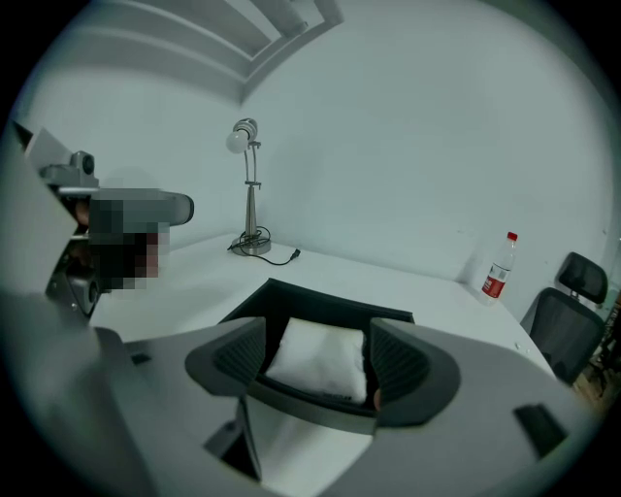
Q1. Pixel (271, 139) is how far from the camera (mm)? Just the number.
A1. 536

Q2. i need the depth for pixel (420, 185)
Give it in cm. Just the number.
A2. 37.9

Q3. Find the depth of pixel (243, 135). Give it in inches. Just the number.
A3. 9.9

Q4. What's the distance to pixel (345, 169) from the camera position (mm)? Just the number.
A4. 460

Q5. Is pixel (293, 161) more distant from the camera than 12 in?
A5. Yes

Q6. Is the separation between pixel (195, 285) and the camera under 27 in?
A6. Yes

